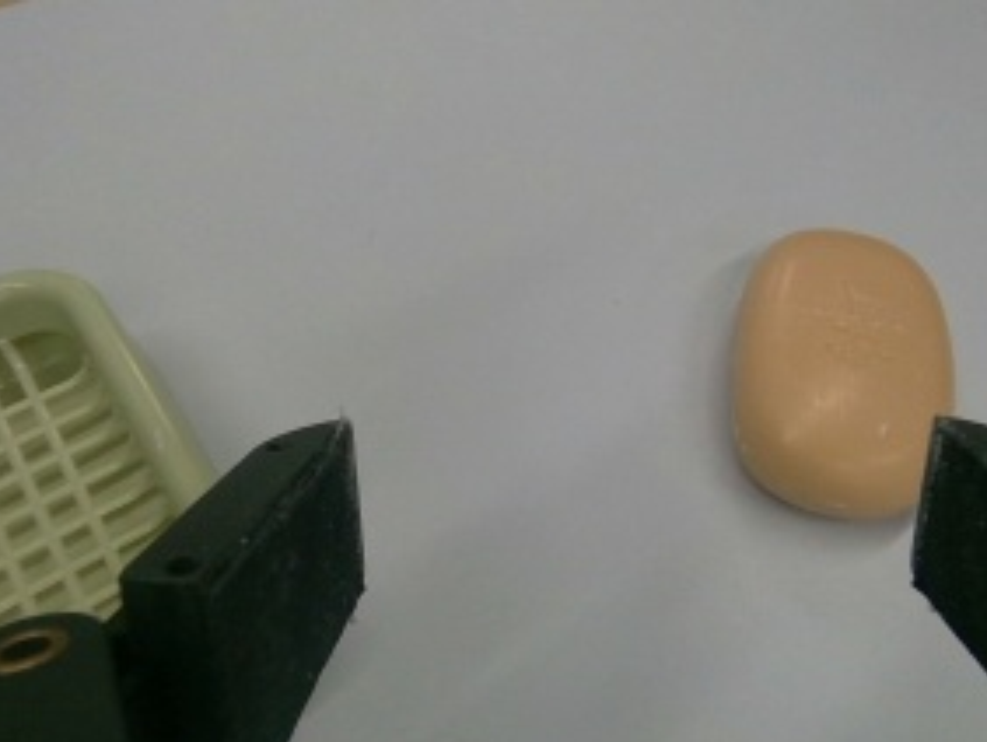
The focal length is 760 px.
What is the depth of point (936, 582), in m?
0.091
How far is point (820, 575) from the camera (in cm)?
18.7
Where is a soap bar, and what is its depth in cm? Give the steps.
Position in the image: (841, 393)
Edges: (733, 374), (953, 374)
Apparent size = 953 - 733 = 220 px
Real size ≈ 5.7 cm
Distance from the camera = focal length · real size / apparent size = 760 · 5.7 / 220 = 19.7 cm
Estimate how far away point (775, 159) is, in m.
0.272
